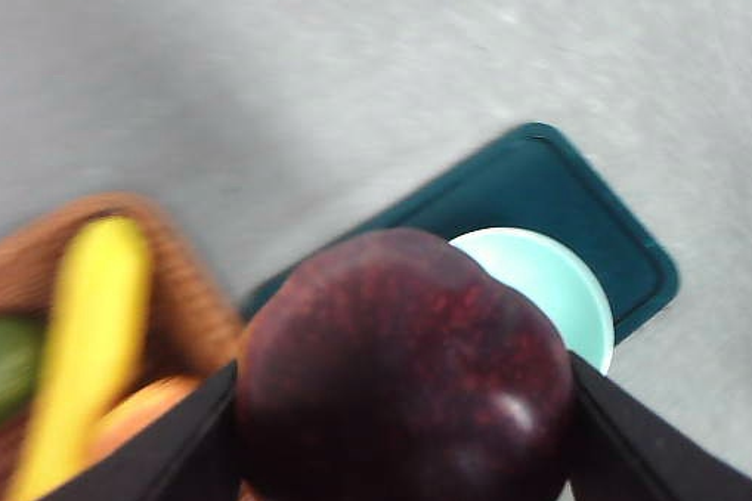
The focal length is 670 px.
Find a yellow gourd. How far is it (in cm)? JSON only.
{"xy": [92, 352], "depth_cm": 35.7}
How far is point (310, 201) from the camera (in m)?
0.469
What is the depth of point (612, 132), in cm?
51.3
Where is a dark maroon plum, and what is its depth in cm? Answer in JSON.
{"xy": [407, 383], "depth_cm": 9.0}
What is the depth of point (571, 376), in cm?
10.6
